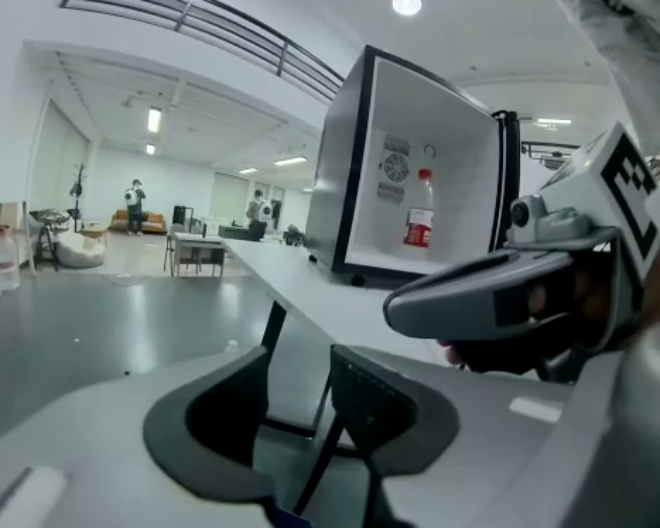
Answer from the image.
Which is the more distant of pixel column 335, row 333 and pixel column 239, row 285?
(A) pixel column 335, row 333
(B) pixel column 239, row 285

B

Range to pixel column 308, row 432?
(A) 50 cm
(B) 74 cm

B

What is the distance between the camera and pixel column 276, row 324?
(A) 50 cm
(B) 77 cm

B

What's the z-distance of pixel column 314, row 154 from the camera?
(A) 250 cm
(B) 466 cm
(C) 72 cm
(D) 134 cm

B

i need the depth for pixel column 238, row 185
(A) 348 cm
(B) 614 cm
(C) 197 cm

B

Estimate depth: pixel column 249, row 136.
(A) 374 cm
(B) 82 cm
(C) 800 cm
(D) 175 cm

A

